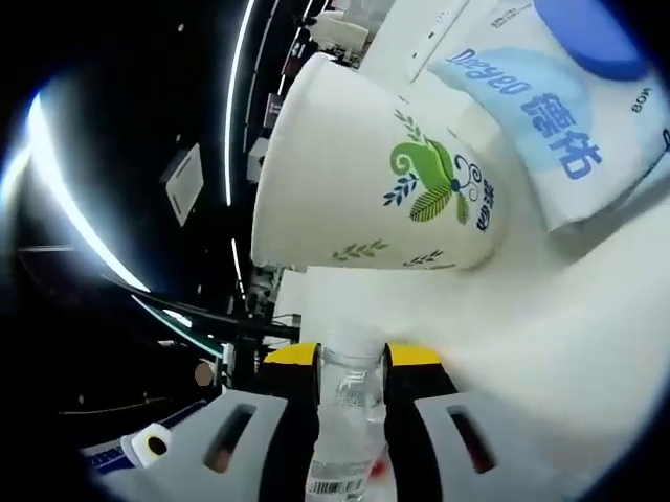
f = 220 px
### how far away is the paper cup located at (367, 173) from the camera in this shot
0.045 meters

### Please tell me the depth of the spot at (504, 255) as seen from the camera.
0.067 meters

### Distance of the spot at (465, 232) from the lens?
0.062 meters

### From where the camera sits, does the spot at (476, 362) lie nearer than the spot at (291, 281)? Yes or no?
Yes

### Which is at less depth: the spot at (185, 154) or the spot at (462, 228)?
The spot at (462, 228)

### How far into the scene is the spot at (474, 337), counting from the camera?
0.070 meters

